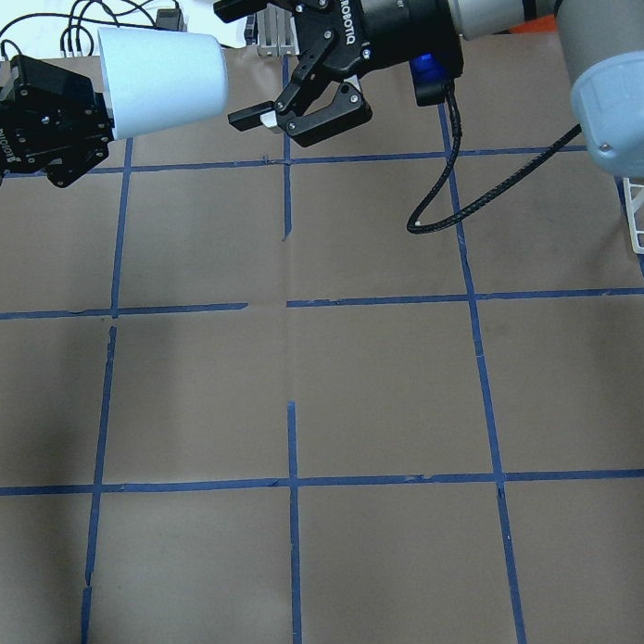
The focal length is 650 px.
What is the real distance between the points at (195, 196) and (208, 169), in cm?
5.5
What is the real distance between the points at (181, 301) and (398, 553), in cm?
42.8
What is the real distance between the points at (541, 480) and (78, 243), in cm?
69.8
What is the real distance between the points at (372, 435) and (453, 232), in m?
0.315
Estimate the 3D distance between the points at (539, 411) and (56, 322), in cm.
64.9
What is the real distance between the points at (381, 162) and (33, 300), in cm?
54.4
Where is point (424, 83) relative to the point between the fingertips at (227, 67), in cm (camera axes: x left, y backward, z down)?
-15.3, 0.1, 1.3
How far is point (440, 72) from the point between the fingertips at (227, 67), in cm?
16.6
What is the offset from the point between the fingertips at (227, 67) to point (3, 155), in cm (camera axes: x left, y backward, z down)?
16.6, 1.9, 7.3
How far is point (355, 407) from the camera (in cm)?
82.3
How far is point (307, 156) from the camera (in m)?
0.985
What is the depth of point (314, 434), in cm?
80.6
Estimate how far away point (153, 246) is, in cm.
93.9
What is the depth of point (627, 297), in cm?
86.2
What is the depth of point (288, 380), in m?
0.838
